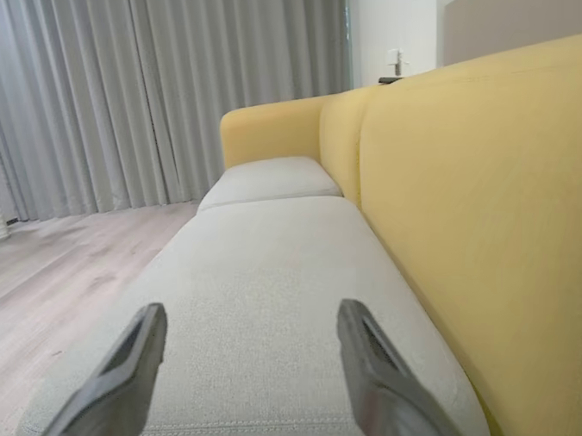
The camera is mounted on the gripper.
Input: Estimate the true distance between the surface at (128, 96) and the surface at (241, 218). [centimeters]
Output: 265.6
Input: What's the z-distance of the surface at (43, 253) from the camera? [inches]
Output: 96.0
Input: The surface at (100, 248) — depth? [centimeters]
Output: 242.0
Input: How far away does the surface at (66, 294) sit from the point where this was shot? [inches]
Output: 69.3
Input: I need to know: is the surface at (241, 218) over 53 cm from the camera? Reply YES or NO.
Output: YES
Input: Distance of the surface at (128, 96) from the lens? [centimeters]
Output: 339.0
